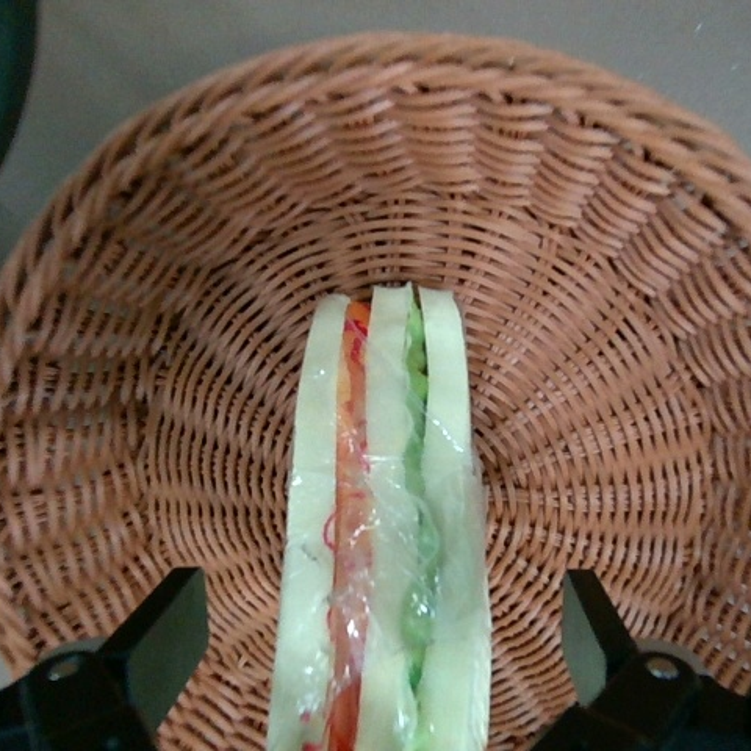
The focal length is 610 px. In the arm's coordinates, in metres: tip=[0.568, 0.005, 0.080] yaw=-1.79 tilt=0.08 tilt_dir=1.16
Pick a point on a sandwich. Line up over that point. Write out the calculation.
Sandwich: at (385, 534)
Where the gripper would land: (389, 577)
Error right in the picture ≈ 0.000 m
Error up in the picture ≈ 0.016 m
Picture right, in the arm's axes = (cos(yaw), sin(yaw)) = (cos(-1.79), sin(-1.79)) = (-0.217, -0.976)
Picture up, in the arm's axes = (-sin(yaw), cos(yaw)) = (0.976, -0.217)
Move = error right · picture right + error up · picture up = 0.000 · (-0.217, -0.976) + 0.016 · (0.976, -0.217) = (0.016, -0.003) m
New position = tip + move = (0.568, 0.005) + (0.016, -0.003) = (0.584, 0.002) m
Length of the move = √(0.016² + (-0.003)²) = 0.016 m
Lined up before moving (within 0.02 m)? 0.016 < 0.02, so yes
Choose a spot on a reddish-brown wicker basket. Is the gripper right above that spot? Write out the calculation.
Reddish-brown wicker basket: at (665, 360)
Where the gripper would land: (389, 577)
Error right in the picture ≈ 0.089 m
Error up in the picture ≈ 0.052 m
Picture right, in the arm's axes = (cos(yaw), sin(yaw)) = (cos(-1.79), sin(-1.79)) = (-0.217, -0.976)
Picture up, in the arm's axes = (-sin(yaw), cos(yaw)) = (0.976, -0.217)
Move = error right · picture right + error up · picture up = 0.089 · (-0.217, -0.976) + 0.052 · (0.976, -0.217) = (0.031, -0.098) m
New position = tip + move = (0.568, 0.005) + (0.031, -0.098) = (0.599, -0.093) m
Length of the move = √(0.031² + (-0.098)²) = 0.103 m
Lined up (within 0.02 m)? 0.103 ≥ 0.02, so no
